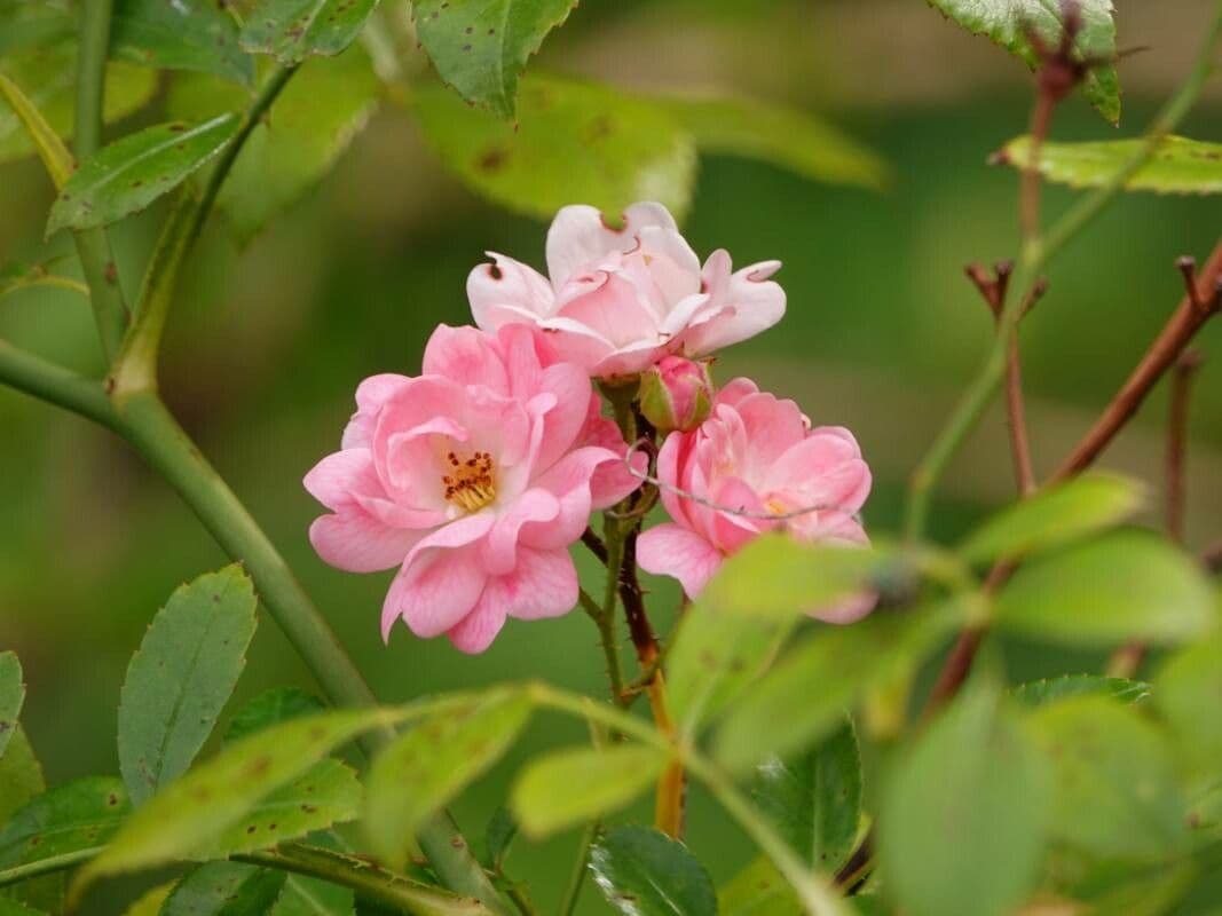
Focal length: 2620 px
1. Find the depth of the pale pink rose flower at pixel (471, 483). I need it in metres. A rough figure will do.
Its depth is about 0.35 metres.
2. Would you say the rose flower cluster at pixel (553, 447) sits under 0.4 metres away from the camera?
yes
